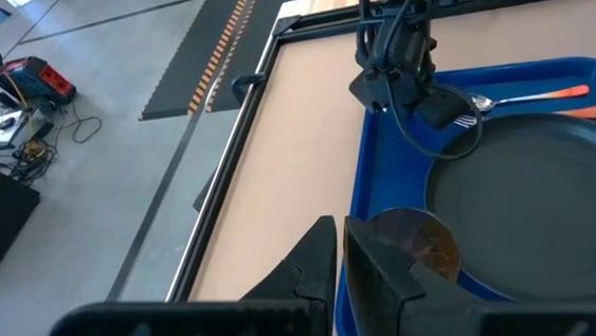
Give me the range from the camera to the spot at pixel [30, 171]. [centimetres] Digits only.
232.2

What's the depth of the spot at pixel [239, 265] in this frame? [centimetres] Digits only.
55.5

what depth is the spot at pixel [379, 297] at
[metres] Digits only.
0.067

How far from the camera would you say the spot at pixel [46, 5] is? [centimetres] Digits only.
410.6

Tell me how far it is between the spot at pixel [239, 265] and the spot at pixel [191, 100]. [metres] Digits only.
1.813

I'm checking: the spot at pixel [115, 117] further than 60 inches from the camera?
yes

